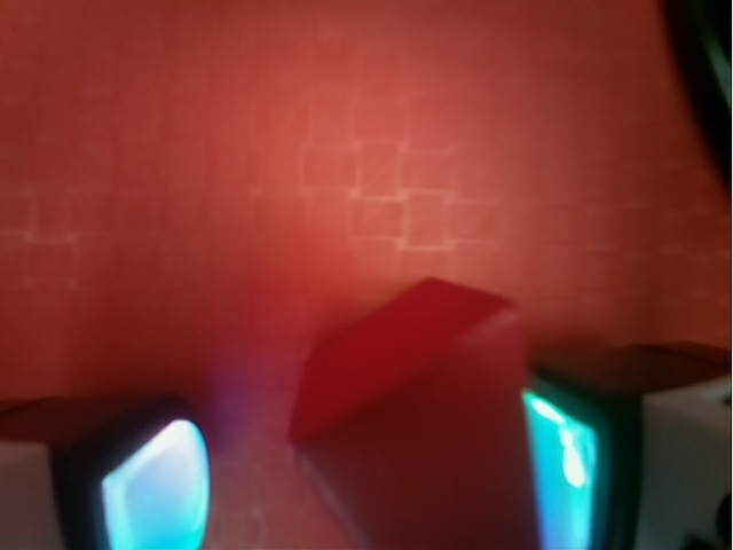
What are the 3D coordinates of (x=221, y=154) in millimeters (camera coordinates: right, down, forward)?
(-21, -21, 63)

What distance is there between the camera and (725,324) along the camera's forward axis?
0.068 m

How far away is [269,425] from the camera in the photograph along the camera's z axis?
6.5cm

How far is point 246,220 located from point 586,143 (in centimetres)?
6.2

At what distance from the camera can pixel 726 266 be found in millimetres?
68

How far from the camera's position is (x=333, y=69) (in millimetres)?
63

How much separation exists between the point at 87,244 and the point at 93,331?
15mm

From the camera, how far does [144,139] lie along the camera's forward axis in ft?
0.203

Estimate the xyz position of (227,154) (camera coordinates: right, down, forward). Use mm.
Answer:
(-20, -21, 63)

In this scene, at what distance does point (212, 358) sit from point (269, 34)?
56 mm

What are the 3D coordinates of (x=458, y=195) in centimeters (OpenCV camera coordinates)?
(1.9, -1.5, 6.4)

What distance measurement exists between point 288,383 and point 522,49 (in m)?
0.072

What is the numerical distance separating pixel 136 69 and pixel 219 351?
5.0 centimetres

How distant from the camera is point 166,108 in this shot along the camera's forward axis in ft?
0.203

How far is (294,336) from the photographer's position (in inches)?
2.53

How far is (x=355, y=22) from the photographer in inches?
2.47

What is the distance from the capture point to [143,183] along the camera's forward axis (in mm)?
62
